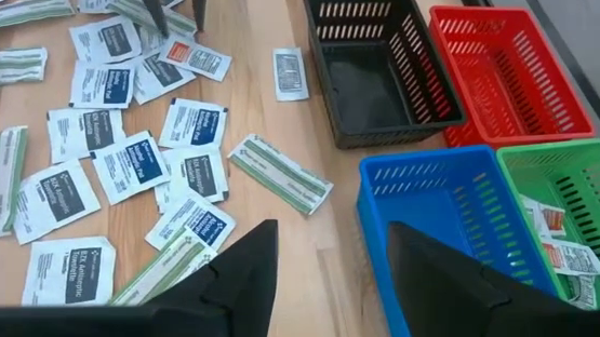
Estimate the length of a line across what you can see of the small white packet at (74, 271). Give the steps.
True size ≈ 5.7 cm
Opposite edges: (27, 271), (114, 271)
Apparent size = 114 − 27 = 87 px
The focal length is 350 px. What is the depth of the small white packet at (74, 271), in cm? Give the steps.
Distance = focal length × true size ÷ apparent size = 350 × 5.7 ÷ 87 = 22.9 cm
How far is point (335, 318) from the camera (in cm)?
25.9
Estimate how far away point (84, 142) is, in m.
0.286
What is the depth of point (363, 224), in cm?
28.1
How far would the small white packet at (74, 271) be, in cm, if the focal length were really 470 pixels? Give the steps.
Distance = focal length × true size ÷ apparent size = 470 × 5.7 ÷ 87 = 30.8 cm
